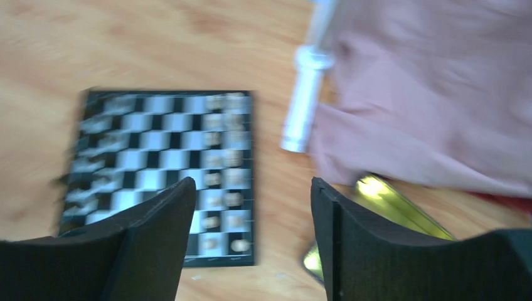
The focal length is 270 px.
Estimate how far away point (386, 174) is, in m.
0.371
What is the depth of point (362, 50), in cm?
42.6
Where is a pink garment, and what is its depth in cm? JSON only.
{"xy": [427, 125], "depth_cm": 37.8}
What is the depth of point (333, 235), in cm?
10.0
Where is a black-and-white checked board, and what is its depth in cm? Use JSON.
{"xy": [143, 147], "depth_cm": 42.1}
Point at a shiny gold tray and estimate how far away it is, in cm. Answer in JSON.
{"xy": [376, 195], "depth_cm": 40.2}
